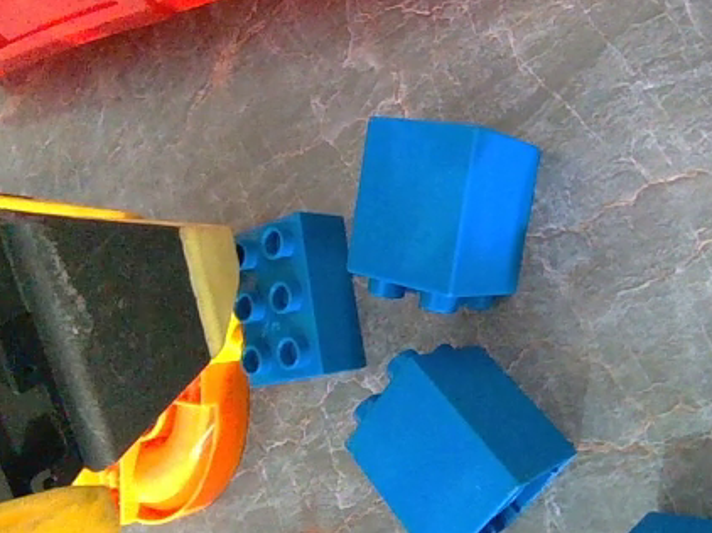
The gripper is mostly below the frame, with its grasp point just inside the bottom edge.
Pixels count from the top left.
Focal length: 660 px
Prompt: Can you confirm the jaws are lined up with the studded blue brick at pixel 444,204 to within 1.4 inches?
Response: yes

Prompt: How far must the end effector move forward until its tips are level with the studded blue brick at pixel 444,204, in inches? Roughly is fine. Spell it out.
Response: three inches

